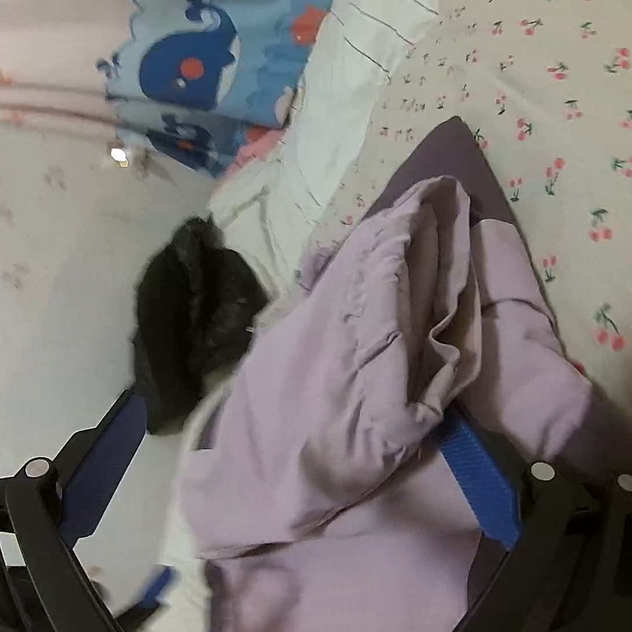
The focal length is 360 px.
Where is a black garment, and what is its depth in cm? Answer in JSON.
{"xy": [199, 295], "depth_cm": 76.8}
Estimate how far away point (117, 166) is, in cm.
113.2
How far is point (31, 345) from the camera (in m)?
0.92
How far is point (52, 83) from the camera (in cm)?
73.3
